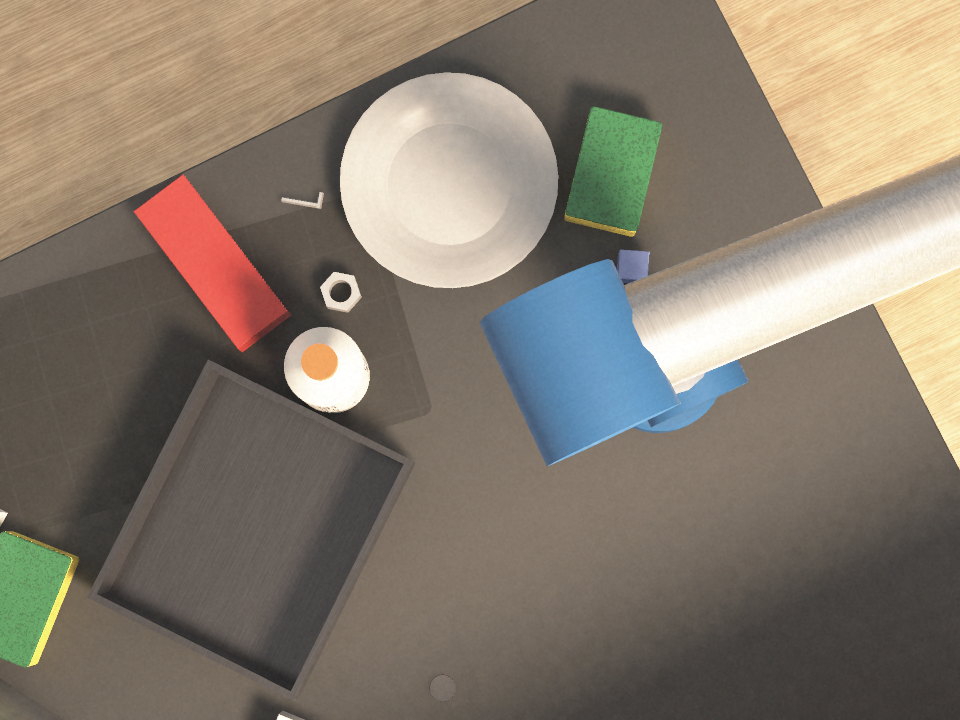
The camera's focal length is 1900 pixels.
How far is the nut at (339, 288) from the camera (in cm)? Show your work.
Physical span ≈ 3.8 cm
Edge pixels: (334, 272), (347, 312)
Span in the image = √((347 - 334)² + (312 - 272)²) = 42 px
Distance from the camera = focal length × physical span / span in the image = 1900 × 3.8 / 42 = 171.9 cm
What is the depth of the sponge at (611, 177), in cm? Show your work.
Physical span ≈ 10.6 cm
Edge pixels: (599, 228), (627, 114)
Span in the image = √((627 - 599)² + (228 - 114)²) = 117 px
Distance from the camera = focal length × physical span / span in the image = 1900 × 10.6 / 117 = 172.1 cm
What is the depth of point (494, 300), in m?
1.72
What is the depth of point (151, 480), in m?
1.65
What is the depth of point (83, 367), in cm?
171.7
